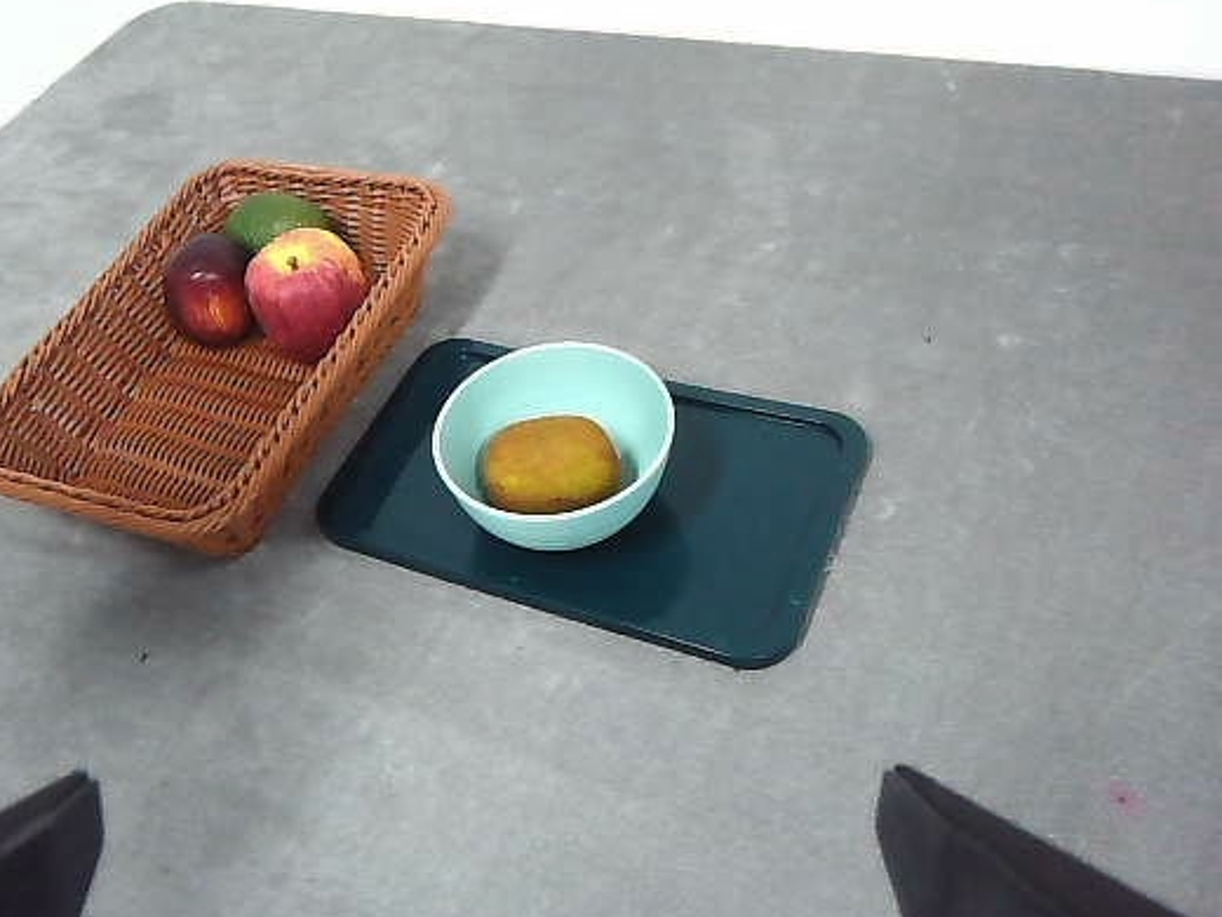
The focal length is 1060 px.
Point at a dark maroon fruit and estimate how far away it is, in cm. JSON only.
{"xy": [210, 290], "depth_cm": 63.9}
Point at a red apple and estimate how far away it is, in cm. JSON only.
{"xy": [304, 290], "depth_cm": 60.6}
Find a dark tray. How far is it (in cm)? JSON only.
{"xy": [755, 539], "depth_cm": 52.8}
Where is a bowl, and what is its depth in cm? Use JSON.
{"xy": [555, 520], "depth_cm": 49.4}
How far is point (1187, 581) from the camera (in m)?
0.478
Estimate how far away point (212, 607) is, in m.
0.564
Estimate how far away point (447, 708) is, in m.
0.502
